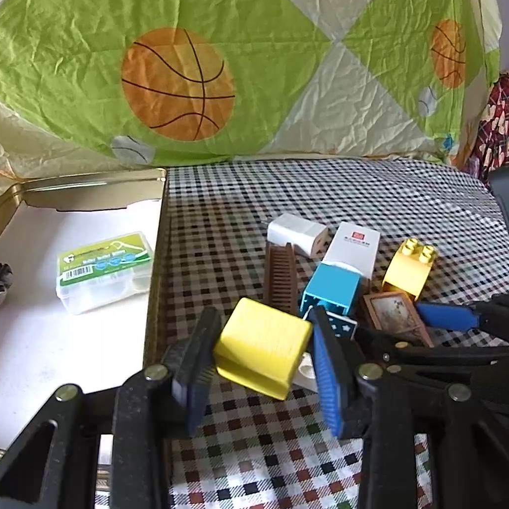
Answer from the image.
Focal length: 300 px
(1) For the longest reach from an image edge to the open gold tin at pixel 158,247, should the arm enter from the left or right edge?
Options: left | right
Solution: right
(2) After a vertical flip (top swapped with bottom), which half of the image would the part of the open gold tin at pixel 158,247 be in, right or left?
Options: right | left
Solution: left
